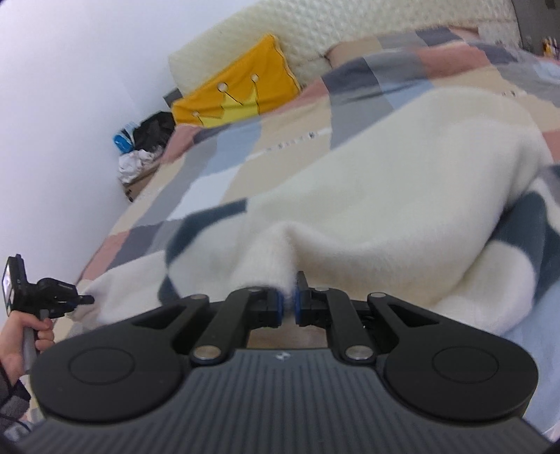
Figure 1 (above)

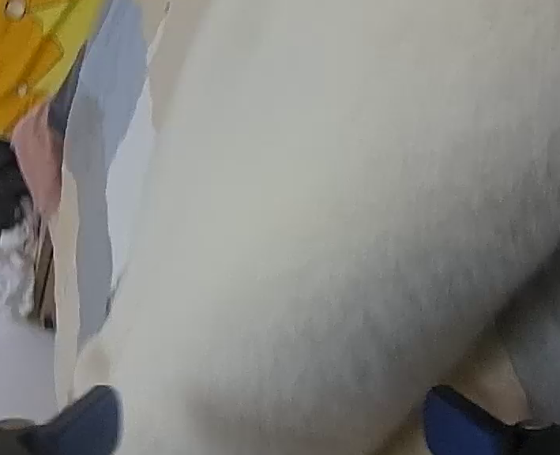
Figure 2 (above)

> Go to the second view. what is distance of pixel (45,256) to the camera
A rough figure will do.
132 cm
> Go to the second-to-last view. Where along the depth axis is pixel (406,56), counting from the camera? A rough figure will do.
64 cm
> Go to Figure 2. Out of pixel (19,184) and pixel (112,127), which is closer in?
Pixel (112,127)
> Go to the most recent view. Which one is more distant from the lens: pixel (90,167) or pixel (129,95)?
Pixel (90,167)
